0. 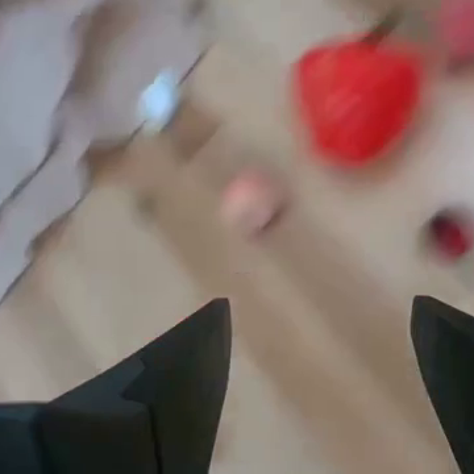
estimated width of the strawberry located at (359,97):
52 mm
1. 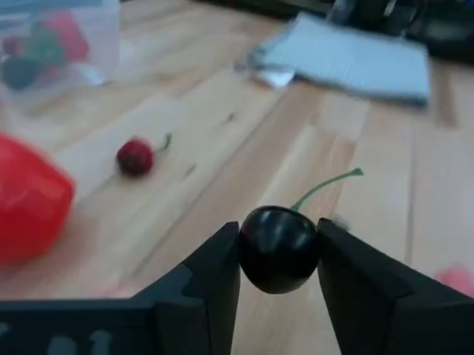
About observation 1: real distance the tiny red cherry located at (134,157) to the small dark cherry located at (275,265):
133 mm
